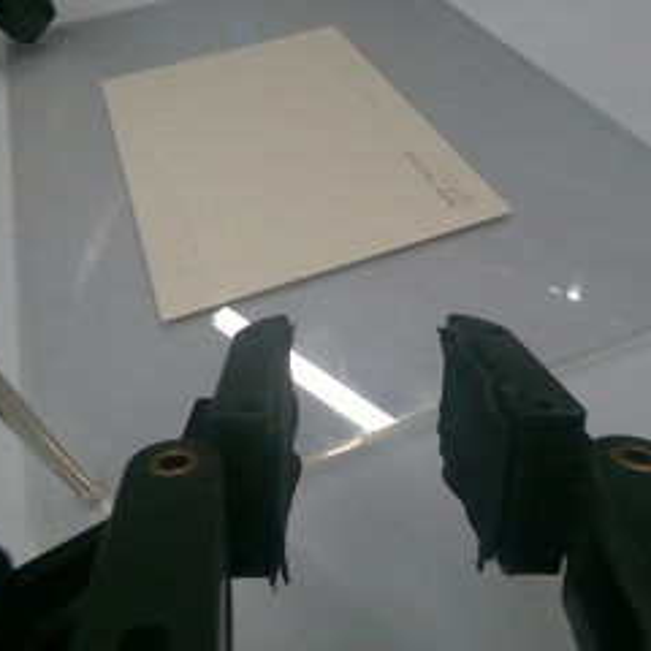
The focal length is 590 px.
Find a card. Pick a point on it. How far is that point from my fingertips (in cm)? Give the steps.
Where the fingertips would meet: pixel (362, 359), depth: about 11.2 cm
Card: pixel (286, 164), depth: about 24.9 cm
Ahead = object depth - fingertip depth = 24.9 - 11.2 = 13.7 cm
Right of the fingertips: about -2.2 cm
Down from the fingertips: about -7.4 cm
Total distance = sqrt(ahead^2 + right^2 + down^2) = sqrt(13.7^2 + (-2.2)^2 + (-7.4)^2) = 15.7 cm
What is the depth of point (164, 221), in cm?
23.1
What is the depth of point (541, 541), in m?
0.07
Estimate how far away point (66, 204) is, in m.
0.24
